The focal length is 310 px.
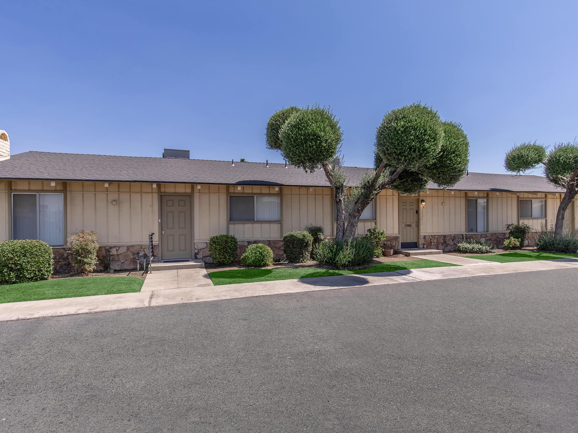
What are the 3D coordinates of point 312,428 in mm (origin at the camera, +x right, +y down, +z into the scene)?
(193, 1752, 2583)

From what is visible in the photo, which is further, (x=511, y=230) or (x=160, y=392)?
(x=511, y=230)

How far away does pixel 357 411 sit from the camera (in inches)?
111

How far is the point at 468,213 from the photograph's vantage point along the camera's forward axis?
15.6m

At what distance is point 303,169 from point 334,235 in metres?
3.50

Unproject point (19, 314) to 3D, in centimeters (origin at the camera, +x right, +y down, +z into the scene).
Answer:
(-487, 177, 575)

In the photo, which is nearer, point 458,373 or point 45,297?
point 458,373

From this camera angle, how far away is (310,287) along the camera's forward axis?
786 centimetres

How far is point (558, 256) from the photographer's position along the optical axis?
12989 mm

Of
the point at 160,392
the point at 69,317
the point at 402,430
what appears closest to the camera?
the point at 402,430

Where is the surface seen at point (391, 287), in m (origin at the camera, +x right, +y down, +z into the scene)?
(2.55, 1.78, 7.80)

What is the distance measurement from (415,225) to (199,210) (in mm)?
9875

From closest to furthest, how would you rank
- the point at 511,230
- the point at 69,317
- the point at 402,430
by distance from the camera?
the point at 402,430 → the point at 69,317 → the point at 511,230

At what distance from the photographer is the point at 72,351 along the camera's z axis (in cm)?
419

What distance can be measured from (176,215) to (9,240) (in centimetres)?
471

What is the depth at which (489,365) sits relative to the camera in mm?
3674

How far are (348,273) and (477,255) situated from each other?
745cm

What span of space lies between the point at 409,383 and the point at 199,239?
9308 mm

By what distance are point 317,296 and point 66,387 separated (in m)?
4.72

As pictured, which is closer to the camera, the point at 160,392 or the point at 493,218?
the point at 160,392

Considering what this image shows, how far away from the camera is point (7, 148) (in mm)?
10767

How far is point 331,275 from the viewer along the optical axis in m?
9.34

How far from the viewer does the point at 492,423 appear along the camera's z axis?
262 centimetres
